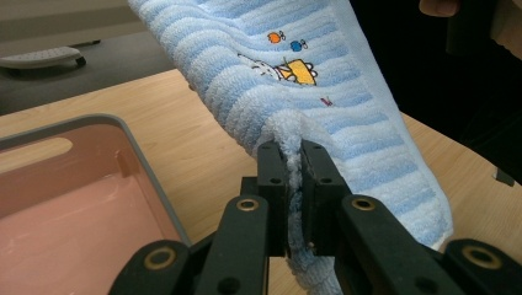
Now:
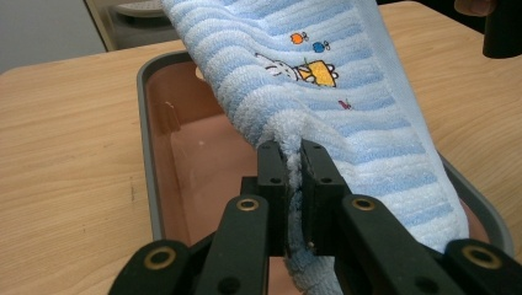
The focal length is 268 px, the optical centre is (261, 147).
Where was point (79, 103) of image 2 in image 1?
out of view
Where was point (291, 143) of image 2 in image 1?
moved
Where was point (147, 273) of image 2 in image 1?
on the gripper
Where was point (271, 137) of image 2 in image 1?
moved
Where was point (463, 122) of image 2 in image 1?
hidden
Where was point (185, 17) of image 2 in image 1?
moved
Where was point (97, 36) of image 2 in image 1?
out of view
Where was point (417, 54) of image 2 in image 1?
hidden
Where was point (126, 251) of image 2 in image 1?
out of view
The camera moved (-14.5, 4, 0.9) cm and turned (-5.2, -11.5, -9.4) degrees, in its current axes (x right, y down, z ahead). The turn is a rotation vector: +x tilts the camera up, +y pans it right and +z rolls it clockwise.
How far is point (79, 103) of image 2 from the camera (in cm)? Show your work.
Same point in image 1: out of view, so can't triangulate
Depth by eye: about 34.2 cm
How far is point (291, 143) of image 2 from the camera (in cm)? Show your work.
Same point in image 1: it moved, so can't triangulate
Depth by eye: about 10.6 cm
